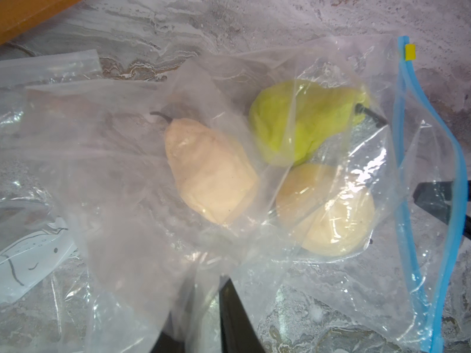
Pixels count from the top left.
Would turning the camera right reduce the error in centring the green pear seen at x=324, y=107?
Yes
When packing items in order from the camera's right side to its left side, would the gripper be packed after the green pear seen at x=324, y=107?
Yes
